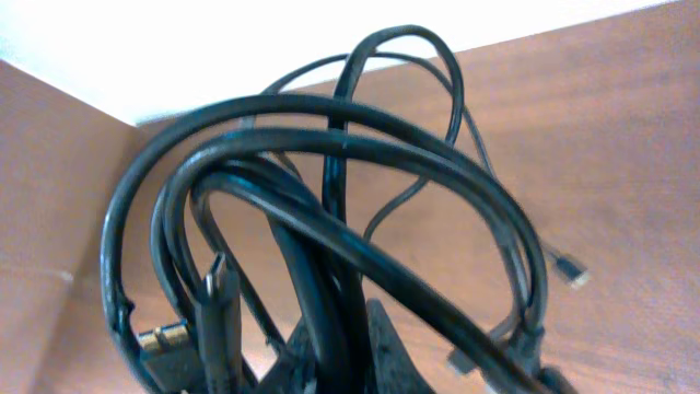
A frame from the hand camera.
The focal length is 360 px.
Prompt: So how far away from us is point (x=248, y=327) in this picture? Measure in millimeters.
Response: 536 millimeters

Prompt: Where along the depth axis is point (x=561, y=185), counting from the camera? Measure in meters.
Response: 0.395 meters

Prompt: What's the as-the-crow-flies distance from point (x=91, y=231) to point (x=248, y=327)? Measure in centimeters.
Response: 59.9 centimeters

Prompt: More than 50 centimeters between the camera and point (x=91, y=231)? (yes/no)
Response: Yes

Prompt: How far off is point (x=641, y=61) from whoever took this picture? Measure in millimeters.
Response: 398 millimeters

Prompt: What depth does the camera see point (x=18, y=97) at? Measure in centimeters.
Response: 76.1 centimeters

